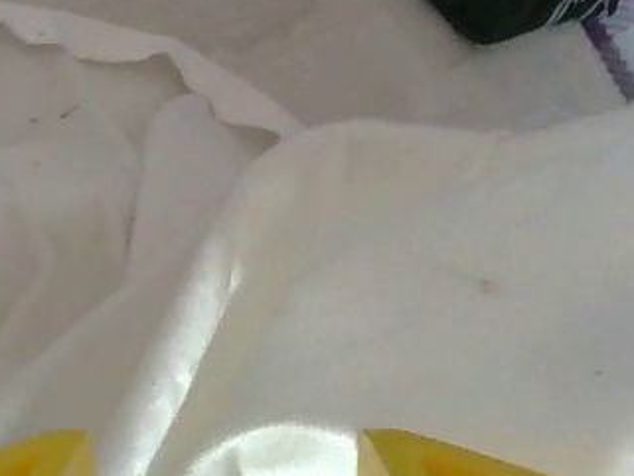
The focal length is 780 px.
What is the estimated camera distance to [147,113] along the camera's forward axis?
0.359 m

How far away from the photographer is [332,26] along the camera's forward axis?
47.3 cm

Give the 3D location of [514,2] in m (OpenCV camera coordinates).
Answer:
(0.139, -0.167, 0.557)

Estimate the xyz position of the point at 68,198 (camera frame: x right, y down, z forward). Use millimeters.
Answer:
(-89, -14, 269)

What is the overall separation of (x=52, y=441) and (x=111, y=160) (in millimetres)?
259

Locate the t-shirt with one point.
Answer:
[488,275]

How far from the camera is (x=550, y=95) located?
23.76 inches

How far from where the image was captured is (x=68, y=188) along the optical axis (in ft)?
0.897

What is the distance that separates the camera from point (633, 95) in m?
0.730

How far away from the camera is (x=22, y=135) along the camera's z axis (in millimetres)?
310

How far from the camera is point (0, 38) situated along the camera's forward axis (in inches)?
12.70

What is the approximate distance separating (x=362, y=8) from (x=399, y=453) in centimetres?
44.9

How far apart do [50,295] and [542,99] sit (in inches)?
17.62

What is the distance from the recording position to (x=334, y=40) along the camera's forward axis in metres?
0.470

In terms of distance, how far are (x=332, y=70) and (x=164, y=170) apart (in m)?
0.152
